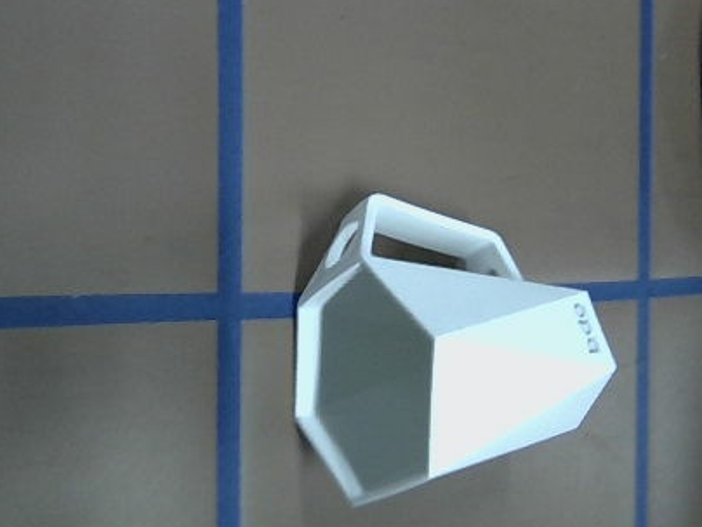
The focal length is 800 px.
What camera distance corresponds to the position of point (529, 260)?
1.257ft

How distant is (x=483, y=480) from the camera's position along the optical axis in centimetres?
36.7

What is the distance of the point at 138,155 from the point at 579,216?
229mm

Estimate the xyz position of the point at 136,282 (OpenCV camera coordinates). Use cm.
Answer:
(-7.3, 0.6, 27.1)

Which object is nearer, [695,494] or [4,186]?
[4,186]

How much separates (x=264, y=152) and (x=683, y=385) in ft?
0.959

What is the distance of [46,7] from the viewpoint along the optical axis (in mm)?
253

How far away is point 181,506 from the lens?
0.281 metres

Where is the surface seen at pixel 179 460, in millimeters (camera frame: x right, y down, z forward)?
(-60, 69, 281)

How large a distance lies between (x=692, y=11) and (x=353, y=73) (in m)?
0.243

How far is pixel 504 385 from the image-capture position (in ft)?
0.864

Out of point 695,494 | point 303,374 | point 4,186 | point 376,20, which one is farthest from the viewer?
point 695,494

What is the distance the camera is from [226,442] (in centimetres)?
29.1

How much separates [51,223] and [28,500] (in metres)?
0.088

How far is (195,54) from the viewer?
0.928 ft

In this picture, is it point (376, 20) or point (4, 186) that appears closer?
point (4, 186)

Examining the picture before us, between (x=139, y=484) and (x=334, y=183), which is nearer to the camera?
(x=139, y=484)

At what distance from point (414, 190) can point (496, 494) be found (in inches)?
5.77

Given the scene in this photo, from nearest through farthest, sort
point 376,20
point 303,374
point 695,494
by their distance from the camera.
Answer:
point 303,374
point 376,20
point 695,494

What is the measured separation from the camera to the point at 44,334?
25.4 centimetres

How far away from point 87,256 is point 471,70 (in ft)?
0.626

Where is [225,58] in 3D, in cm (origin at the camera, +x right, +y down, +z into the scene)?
(-4.5, -7.4, 28.9)

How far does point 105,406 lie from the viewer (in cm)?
26.5
